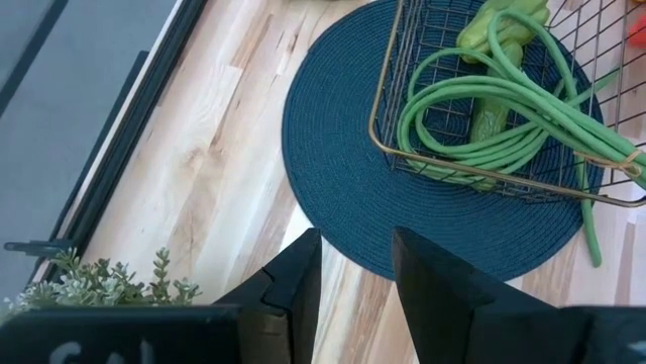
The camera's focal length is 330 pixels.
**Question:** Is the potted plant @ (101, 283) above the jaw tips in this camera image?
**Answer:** no

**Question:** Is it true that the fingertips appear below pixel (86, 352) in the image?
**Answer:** no

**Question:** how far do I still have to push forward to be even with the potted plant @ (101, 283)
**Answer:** 8.6 centimetres

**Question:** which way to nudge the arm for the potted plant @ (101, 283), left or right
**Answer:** left

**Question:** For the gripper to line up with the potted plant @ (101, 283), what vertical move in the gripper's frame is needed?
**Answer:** down 8.1 centimetres

